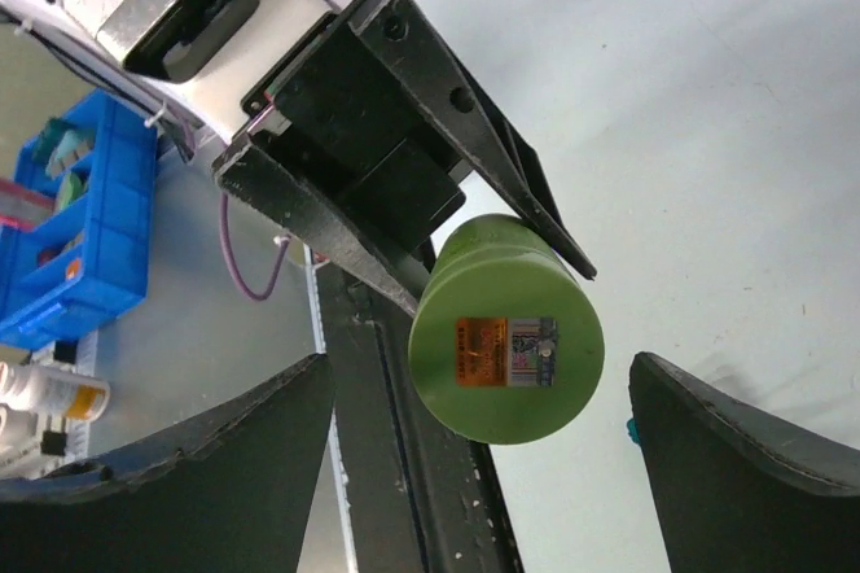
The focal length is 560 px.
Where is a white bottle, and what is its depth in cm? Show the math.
Position in the image: (47, 393)
Endpoints: (42, 413), (51, 365)
Size in pixels = √((51 - 42)² + (413 - 365)²) = 49 px
Actual size ≈ 5.2 cm
Depth = focal length × actual size / size in pixels = 560 × 5.2 / 49 = 59.4 cm
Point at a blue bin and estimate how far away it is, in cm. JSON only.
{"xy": [60, 231], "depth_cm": 76.3}
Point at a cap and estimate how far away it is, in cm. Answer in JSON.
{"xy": [507, 346], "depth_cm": 13.6}
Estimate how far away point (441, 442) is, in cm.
44.6
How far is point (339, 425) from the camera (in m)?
0.492
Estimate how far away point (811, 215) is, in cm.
38.7
